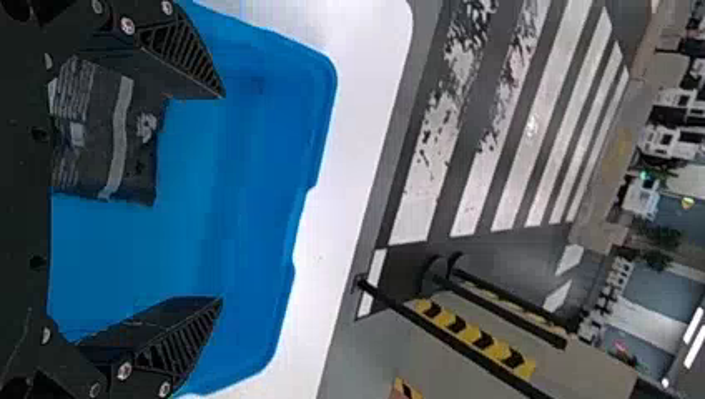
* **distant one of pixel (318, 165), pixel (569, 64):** pixel (569, 64)
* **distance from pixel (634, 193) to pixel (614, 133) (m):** 2.59
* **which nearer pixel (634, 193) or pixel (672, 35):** pixel (672, 35)
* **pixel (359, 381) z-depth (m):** 2.29
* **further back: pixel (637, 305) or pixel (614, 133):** pixel (637, 305)
